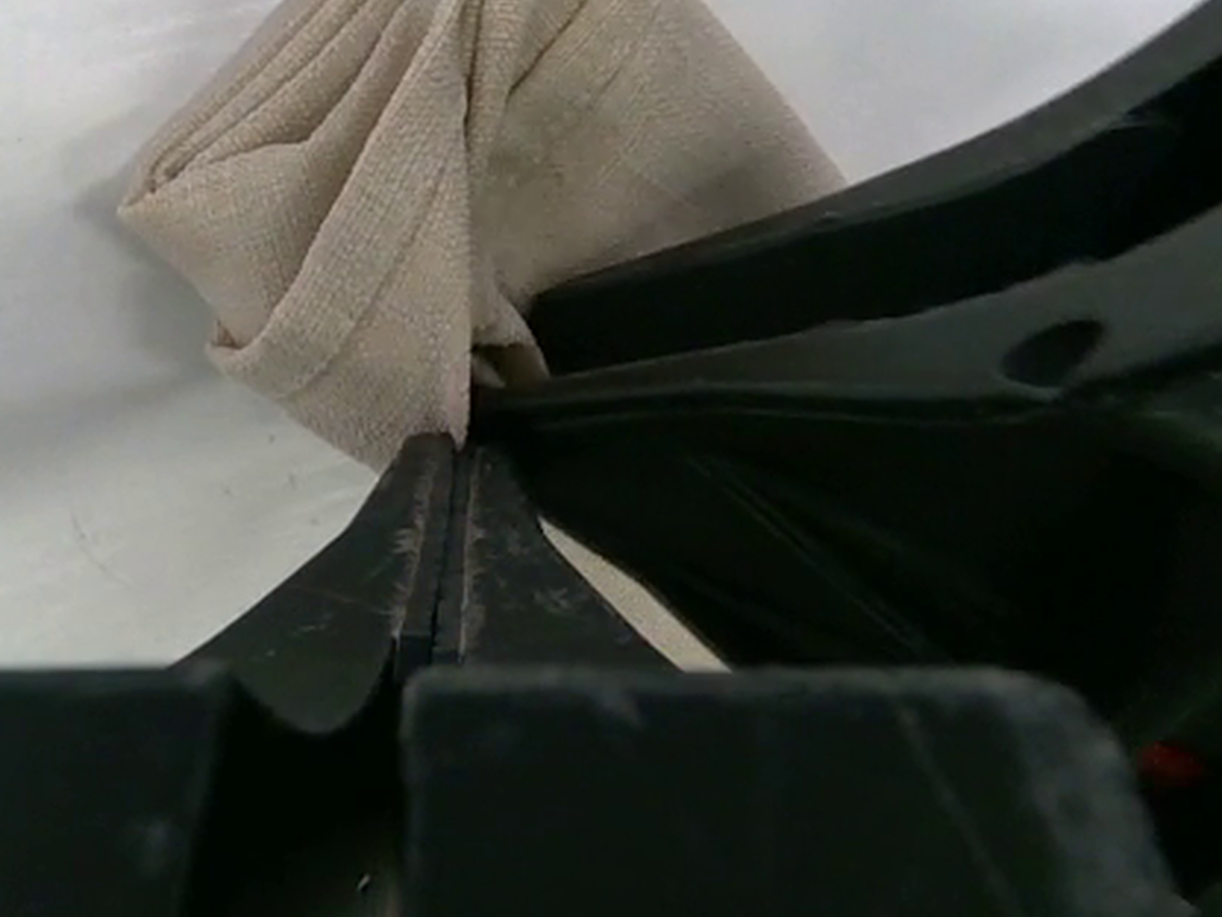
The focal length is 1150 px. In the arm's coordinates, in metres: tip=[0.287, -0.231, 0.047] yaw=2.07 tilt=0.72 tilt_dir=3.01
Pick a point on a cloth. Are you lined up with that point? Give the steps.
Cloth: pixel (492, 104)
Where the gripper would land, going straight down: (356, 368)
Gap right in the image ≈ 0.011 m
Gap up in the image ≈ 0.044 m
Image right, in the arm's axes = (cos(yaw), sin(yaw)) = (cos(2.07), sin(2.07)) = (-0.479, 0.878)
Image up, in the arm's axes = (-sin(yaw), cos(yaw)) = (-0.878, -0.479)
Move = gap right * image right + gap up * image up = 0.011 * (-0.479, 0.878) + 0.044 * (-0.878, -0.479) = (-0.044, -0.011) m
Goal = tip + move = (0.287, -0.231) + (-0.044, -0.011) = (0.243, -0.242) m
Distance to move = sqrt((-0.044)^2 + (-0.011)^2) = 0.045 m
Lined up (within 0.02 m)? 0.045 >= 0.02, so no
